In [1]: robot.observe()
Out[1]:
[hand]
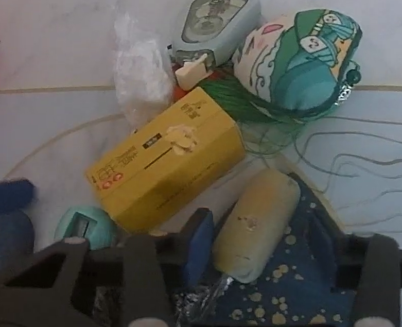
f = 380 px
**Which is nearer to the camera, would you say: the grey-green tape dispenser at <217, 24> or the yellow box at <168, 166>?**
yellow box

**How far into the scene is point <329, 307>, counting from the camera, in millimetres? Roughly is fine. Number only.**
150

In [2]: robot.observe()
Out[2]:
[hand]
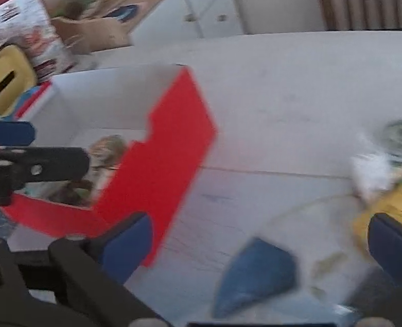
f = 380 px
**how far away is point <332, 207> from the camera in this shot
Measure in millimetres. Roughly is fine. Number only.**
368

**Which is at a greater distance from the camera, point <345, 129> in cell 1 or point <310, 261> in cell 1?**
point <345, 129> in cell 1

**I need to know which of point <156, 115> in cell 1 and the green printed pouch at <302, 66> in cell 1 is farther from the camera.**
point <156, 115> in cell 1

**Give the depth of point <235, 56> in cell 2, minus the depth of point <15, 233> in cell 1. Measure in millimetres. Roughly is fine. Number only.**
419

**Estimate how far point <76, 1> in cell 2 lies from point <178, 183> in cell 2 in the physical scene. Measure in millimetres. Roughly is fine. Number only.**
785

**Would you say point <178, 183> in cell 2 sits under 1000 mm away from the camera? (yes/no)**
Yes.

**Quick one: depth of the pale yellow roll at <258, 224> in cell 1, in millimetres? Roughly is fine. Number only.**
160

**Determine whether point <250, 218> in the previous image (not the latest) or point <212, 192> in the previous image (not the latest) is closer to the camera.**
point <250, 218> in the previous image (not the latest)

